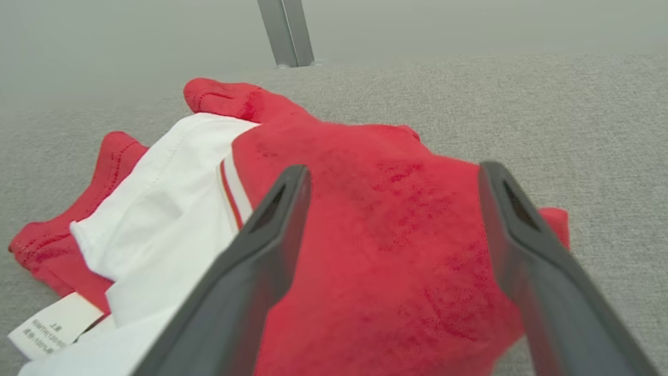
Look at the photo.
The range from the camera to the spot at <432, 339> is 13.0 centimetres.
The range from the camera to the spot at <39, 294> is 24.4 centimetres.
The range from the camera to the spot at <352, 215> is 15.5 centimetres.
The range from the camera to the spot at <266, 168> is 18.4 centimetres.
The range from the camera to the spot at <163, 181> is 23.5 centimetres.
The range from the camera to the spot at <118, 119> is 39.0 centimetres.
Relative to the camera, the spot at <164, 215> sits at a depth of 22.6 centimetres.
